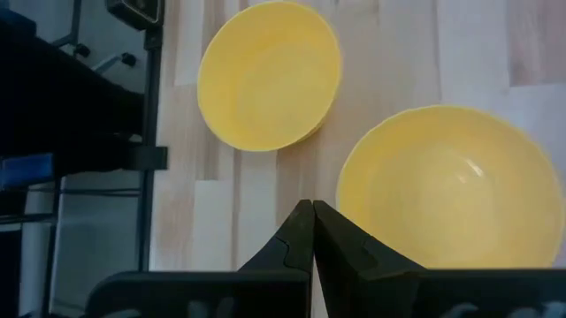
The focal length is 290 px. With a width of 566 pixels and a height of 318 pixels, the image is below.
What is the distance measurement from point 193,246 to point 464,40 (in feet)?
0.956

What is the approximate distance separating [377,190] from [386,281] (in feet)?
0.593

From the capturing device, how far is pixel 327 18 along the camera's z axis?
0.255 metres

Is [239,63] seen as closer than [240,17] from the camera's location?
No

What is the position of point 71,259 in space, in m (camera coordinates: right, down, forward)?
(-1.156, 0.533, 1.543)

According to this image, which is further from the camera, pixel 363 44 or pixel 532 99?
pixel 363 44

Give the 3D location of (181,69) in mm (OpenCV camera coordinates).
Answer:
(-110, -98, 307)

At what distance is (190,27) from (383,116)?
22.5cm

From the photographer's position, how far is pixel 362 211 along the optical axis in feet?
0.687

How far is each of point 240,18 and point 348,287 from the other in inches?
8.98

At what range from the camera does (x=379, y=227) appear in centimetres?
21.6

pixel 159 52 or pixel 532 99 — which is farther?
pixel 159 52

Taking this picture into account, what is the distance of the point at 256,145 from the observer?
8.91 inches

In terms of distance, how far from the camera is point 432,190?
210mm

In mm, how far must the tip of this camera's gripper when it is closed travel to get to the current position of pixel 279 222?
147

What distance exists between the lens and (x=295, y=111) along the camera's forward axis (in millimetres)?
251

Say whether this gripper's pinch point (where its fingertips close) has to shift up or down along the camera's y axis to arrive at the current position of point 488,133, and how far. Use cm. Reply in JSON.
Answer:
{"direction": "up", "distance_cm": 3.5}

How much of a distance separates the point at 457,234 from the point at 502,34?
0.484 ft

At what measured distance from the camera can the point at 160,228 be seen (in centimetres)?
29.6

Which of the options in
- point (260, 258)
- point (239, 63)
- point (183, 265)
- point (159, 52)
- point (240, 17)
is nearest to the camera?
point (260, 258)

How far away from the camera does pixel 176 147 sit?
0.299 meters

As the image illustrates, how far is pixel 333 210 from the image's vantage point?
0.094 metres

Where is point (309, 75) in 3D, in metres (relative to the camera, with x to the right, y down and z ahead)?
(0.022, -0.074, 0.249)

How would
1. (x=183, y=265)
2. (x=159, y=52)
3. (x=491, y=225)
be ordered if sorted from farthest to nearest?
(x=159, y=52), (x=183, y=265), (x=491, y=225)

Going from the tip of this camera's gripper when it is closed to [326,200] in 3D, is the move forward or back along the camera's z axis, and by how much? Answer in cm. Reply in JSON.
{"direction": "forward", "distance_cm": 12.9}

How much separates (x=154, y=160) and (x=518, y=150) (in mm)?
301

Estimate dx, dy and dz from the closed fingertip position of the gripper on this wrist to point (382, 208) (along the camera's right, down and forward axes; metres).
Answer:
(0.064, 0.018, 0.108)
